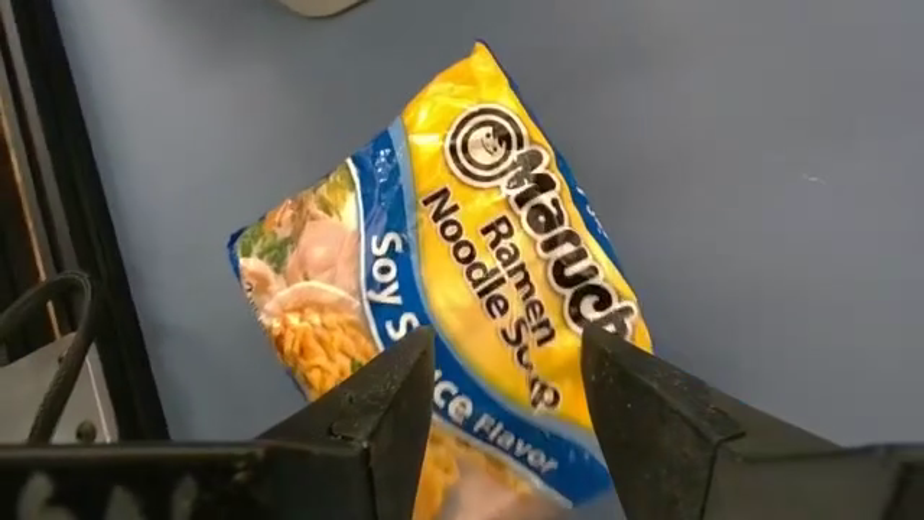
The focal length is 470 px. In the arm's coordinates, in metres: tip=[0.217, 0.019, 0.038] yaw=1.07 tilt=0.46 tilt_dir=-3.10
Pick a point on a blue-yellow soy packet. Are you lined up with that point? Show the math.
Blue-yellow soy packet: pixel (433, 312)
Spot straight below the gripper: (516, 340)
Gap right in the picture ≈ -0.021 m
Gap up in the picture ≈ 0.007 m
Picture right, in the arm's axes = (cos(yaw), sin(yaw)) = (cos(1.07), sin(1.07)) = (0.480, 0.877)
Picture up, in the arm's axes = (-sin(yaw), cos(yaw)) = (-0.877, 0.480)
Move = gap right × picture right + gap up × picture up = -0.021 × (0.480, 0.877) + 0.007 × (-0.877, 0.480) = (-0.016, -0.015) m
New position = tip + move = (0.217, 0.019) + (-0.016, -0.015) = (0.201, 0.004) m
Length of the move = √((-0.016)² + (-0.015)²) = 0.022 m
Lined up (within 0.02 m)? 0.022 ≥ 0.02, so no
